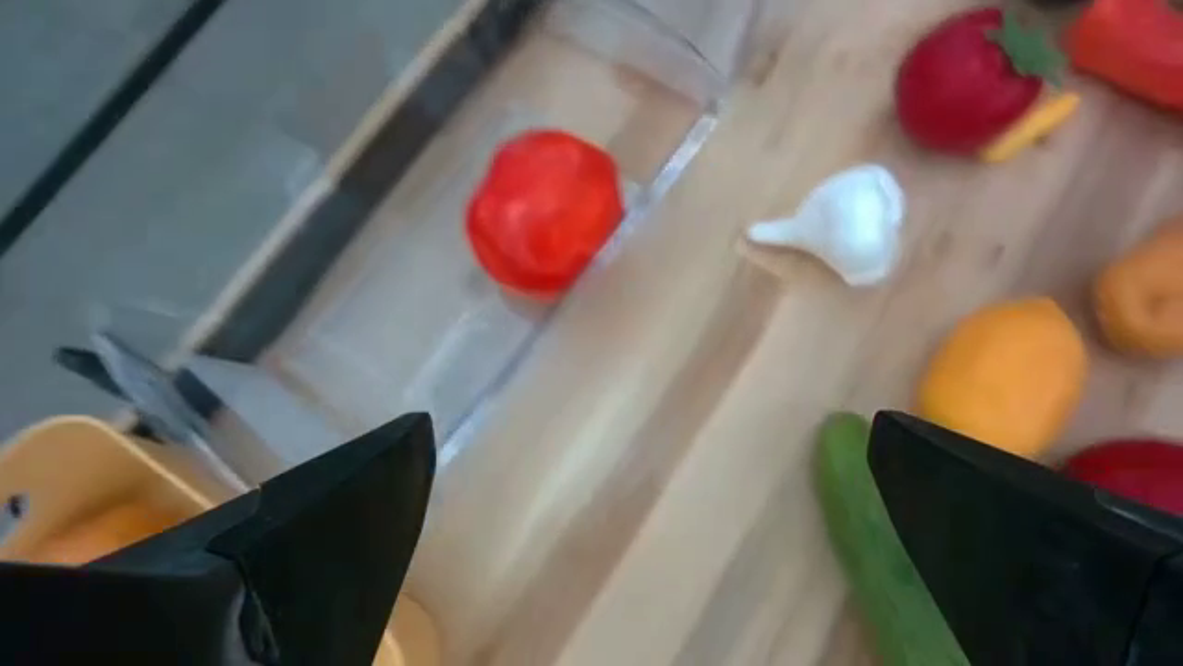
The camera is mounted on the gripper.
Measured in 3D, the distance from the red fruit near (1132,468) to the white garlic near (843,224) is 15.0 centimetres.
